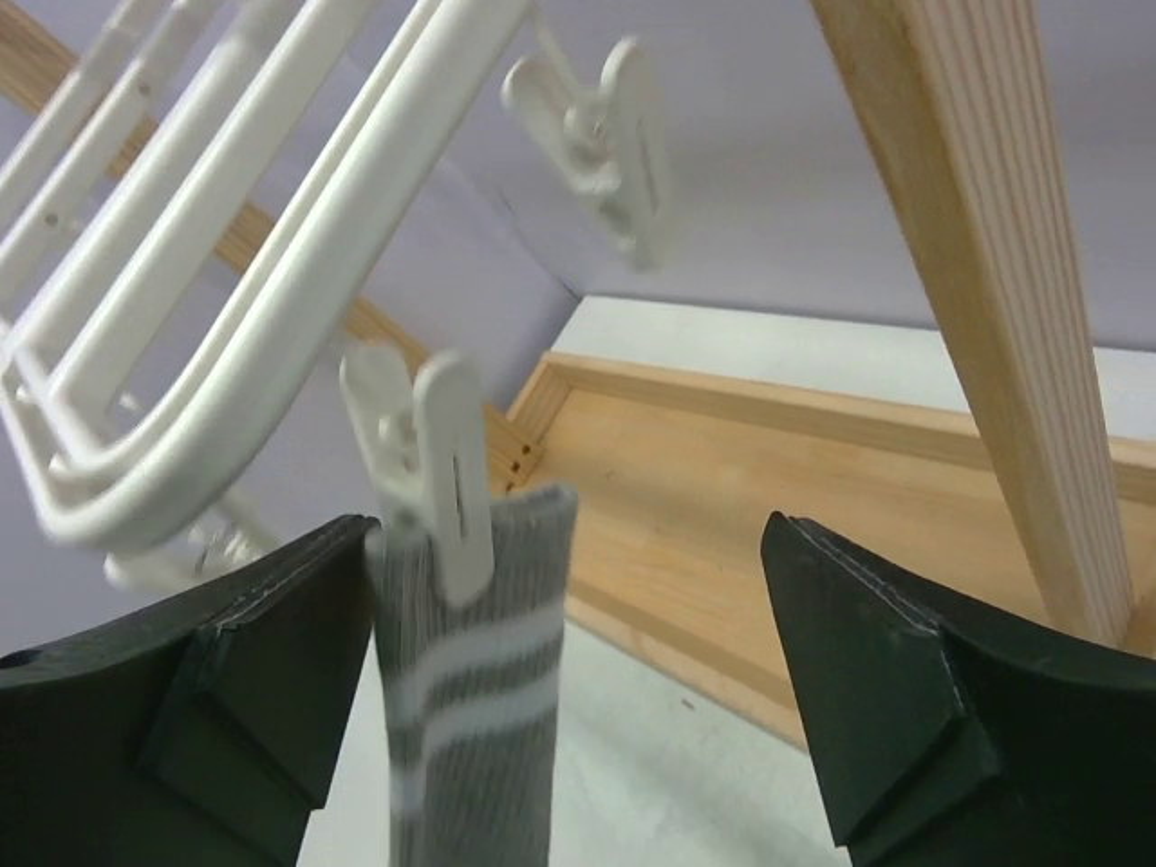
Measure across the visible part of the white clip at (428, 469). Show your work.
Real size ≈ 2.2 cm
Edges: (375, 486), (485, 452)
Apparent size = √((485 - 375)² + (486 - 452)²) = 115 px
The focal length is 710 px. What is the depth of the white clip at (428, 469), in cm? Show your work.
Depth = focal length × real size / apparent size = 710 × 2.2 / 115 = 13.6 cm
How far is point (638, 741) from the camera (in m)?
0.528
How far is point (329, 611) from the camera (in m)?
0.120
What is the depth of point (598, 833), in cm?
50.7
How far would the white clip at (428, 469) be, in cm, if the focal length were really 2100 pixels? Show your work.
Depth = focal length × real size / apparent size = 2100 × 2.2 / 115 = 40.2 cm
